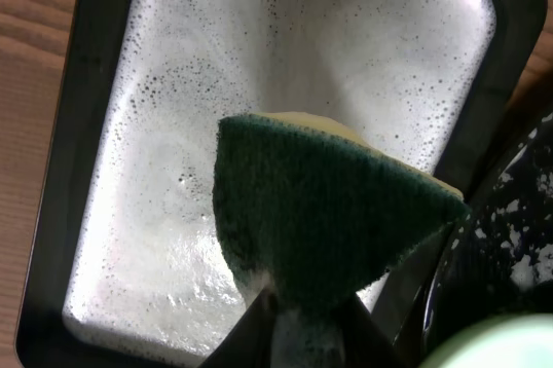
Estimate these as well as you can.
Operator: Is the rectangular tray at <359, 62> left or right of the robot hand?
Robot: Right
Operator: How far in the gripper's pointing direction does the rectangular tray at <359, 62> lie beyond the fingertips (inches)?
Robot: About 4.5 inches
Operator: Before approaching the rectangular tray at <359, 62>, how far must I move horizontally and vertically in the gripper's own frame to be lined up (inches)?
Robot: 1.1 inches right, then 2.1 inches up
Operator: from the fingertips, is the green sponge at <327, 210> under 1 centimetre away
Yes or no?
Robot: No
